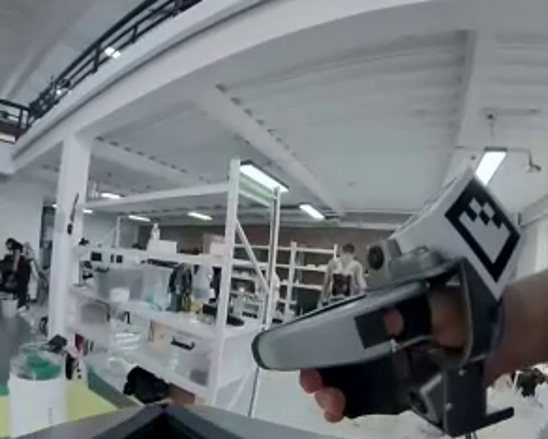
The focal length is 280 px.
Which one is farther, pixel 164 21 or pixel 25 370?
pixel 164 21

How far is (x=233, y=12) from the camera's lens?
162.2 centimetres

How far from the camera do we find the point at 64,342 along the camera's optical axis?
1.37 meters

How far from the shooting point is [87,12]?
354.0 cm

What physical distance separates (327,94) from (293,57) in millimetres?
932

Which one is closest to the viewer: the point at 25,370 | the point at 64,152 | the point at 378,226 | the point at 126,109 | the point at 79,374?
the point at 25,370

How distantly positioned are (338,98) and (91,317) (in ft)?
10.66

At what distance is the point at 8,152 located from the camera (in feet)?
11.20

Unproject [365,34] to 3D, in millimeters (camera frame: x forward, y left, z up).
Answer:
(1505, -543, 976)

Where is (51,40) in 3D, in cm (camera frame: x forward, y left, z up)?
(386.3, 373.9, 365.9)

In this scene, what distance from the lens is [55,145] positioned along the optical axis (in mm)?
2708

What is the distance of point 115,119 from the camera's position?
2302 millimetres

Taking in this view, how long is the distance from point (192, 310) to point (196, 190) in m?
0.87

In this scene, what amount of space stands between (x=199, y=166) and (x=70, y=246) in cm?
267.7

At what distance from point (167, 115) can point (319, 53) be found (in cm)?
189.2

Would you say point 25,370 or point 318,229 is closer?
point 25,370

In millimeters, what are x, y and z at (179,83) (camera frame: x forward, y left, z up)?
(1890, 605, 991)

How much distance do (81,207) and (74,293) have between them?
92.2 cm

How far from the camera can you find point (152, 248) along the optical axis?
2.12m

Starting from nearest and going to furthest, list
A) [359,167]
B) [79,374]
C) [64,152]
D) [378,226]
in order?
[79,374], [64,152], [359,167], [378,226]

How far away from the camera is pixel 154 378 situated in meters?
2.01

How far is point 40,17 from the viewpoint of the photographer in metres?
3.99

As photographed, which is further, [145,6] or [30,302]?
[30,302]
